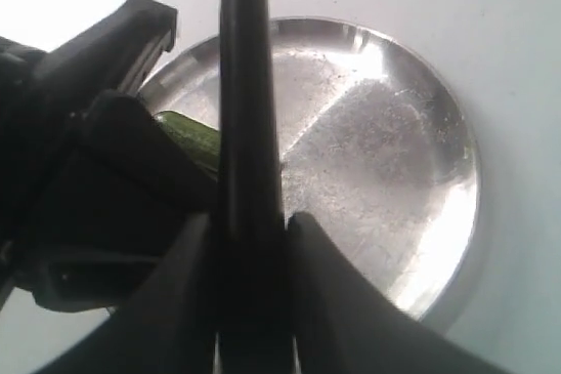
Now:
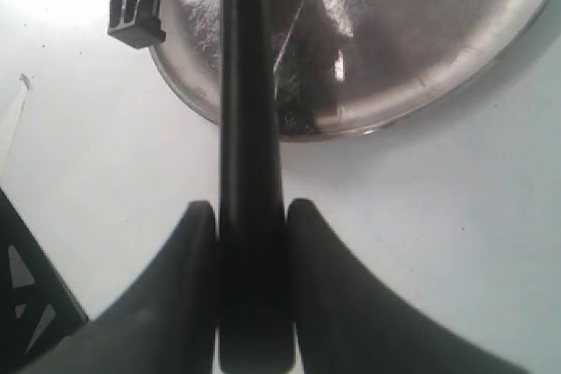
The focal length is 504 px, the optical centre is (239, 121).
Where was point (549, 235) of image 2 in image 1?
out of view
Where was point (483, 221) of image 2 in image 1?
out of view
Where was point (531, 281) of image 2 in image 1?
out of view
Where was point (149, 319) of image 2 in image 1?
on the gripper
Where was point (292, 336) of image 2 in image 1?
on the gripper
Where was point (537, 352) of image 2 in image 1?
out of view
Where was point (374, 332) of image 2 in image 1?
on the gripper
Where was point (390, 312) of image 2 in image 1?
on the gripper
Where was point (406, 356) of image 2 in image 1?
on the gripper
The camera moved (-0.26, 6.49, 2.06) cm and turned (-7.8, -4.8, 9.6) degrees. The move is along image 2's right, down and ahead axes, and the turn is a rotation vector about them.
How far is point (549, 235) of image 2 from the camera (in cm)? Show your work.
In image 1: out of view, so can't triangulate
Depth by eye ≈ 22.7 cm
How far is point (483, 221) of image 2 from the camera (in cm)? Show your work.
In image 1: out of view, so can't triangulate
Depth by eye ≈ 23.9 cm
